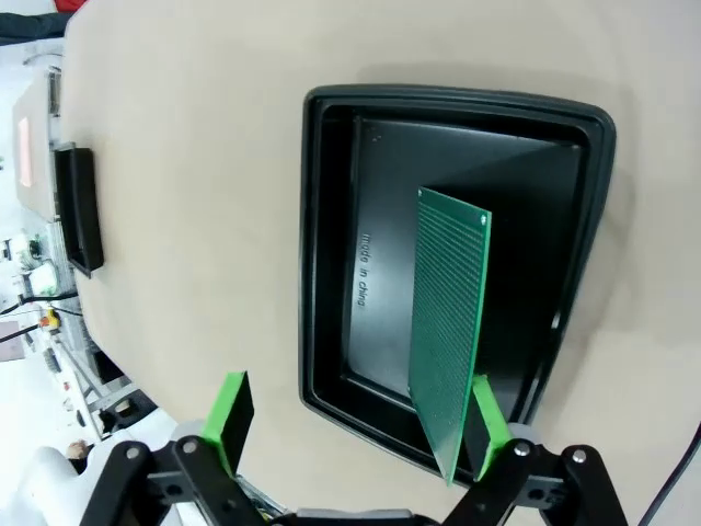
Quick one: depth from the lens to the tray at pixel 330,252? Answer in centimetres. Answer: 21.2
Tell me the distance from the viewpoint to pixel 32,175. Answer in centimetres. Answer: 132.6
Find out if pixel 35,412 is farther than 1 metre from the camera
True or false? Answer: True
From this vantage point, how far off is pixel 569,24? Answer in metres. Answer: 0.126
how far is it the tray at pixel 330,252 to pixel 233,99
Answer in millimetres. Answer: 138
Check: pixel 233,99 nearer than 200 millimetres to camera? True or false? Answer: False
